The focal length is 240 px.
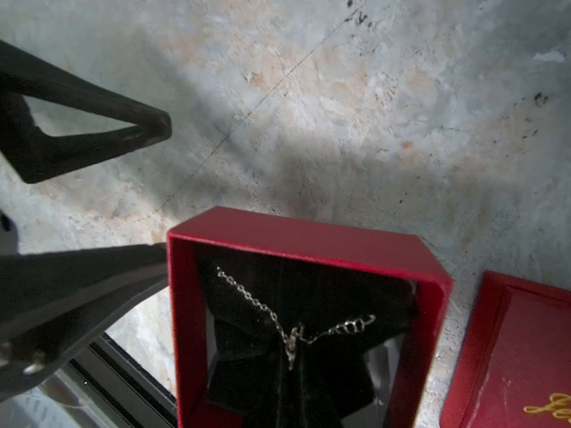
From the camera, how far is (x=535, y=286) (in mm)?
107

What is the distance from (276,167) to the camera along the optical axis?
0.471 feet

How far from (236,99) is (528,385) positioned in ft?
0.637

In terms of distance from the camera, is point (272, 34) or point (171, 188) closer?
point (272, 34)

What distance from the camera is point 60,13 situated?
176mm

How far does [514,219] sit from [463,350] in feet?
0.222

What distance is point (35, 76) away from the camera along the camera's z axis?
9.8 cm

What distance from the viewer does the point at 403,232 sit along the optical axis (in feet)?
0.421

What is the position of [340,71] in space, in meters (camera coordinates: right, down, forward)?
(0.030, -0.071, 0.128)

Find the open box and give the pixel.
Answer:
[309, 233]

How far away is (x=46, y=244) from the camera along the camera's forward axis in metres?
0.207

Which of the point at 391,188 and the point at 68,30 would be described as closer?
the point at 391,188

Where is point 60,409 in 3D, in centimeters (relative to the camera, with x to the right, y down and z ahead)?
(-20.1, 16.2, 21.8)

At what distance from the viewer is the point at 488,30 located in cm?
11.0

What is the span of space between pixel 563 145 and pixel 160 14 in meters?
0.230

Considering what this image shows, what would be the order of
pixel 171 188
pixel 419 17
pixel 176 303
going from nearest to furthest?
pixel 176 303, pixel 419 17, pixel 171 188

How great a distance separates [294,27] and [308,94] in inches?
1.38

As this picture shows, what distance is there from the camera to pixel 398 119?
12.4 cm
